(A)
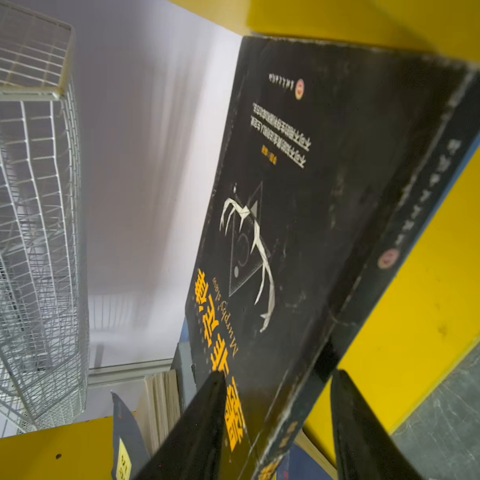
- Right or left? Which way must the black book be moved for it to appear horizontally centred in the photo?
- left
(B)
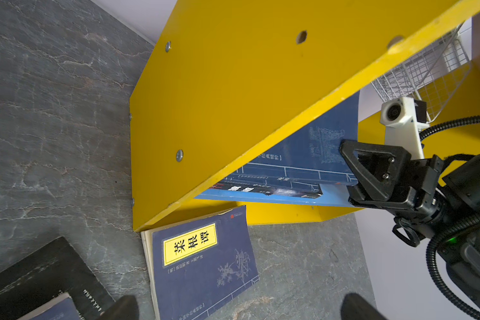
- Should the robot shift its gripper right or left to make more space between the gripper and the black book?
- right
